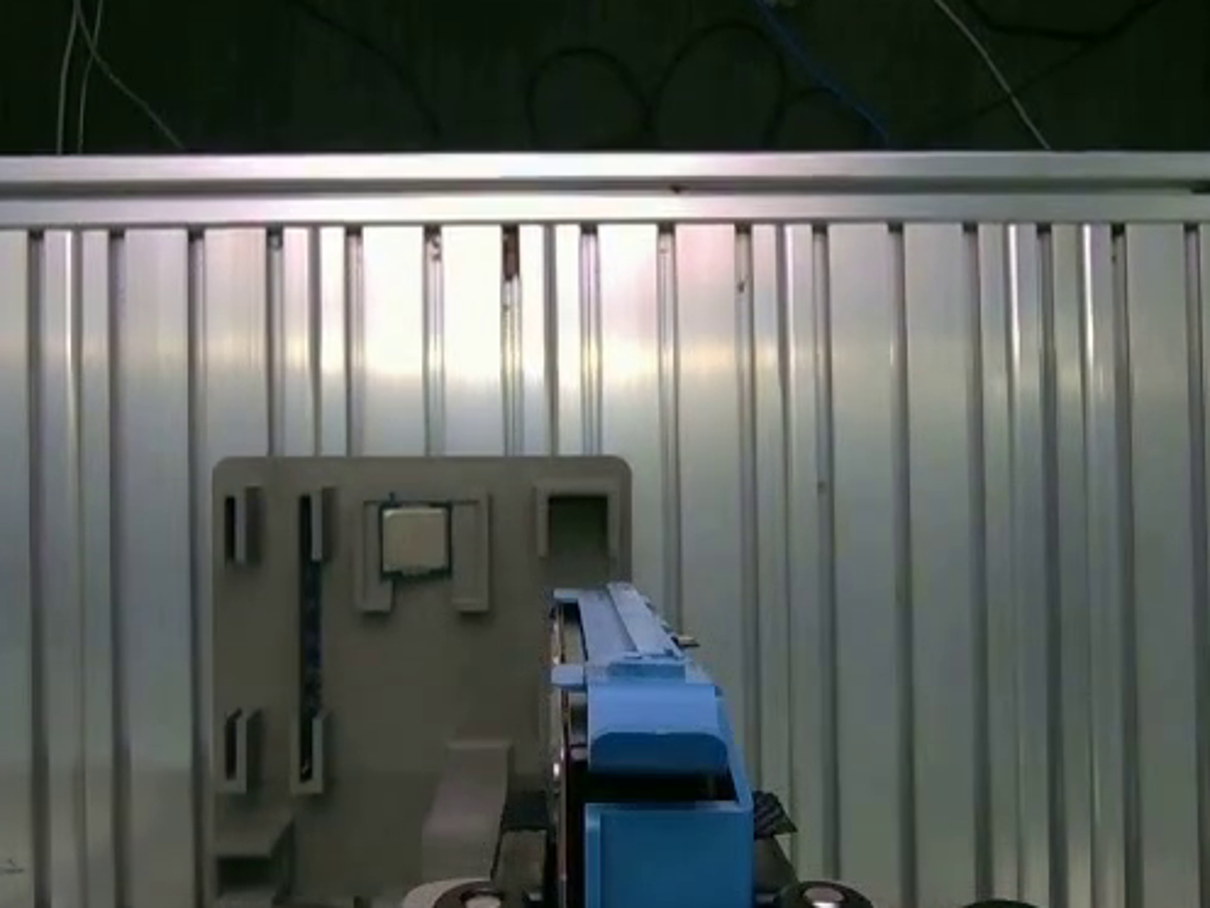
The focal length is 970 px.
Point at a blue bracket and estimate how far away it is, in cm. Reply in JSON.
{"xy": [667, 855], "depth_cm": 11.7}
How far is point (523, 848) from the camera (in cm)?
13.0
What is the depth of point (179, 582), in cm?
48.6
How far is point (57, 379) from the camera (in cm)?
48.5
